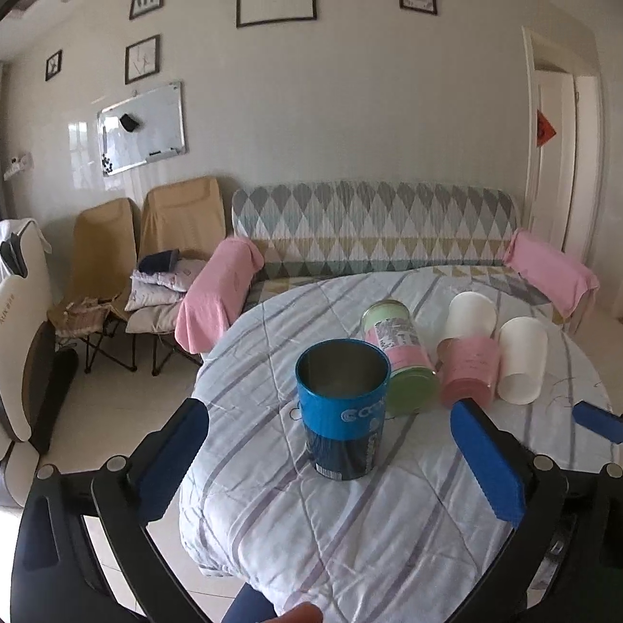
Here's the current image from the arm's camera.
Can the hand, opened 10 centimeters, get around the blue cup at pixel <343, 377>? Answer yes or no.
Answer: yes
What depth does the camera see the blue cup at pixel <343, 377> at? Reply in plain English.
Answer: The distance between the lens and the blue cup at pixel <343, 377> is 23 centimeters.
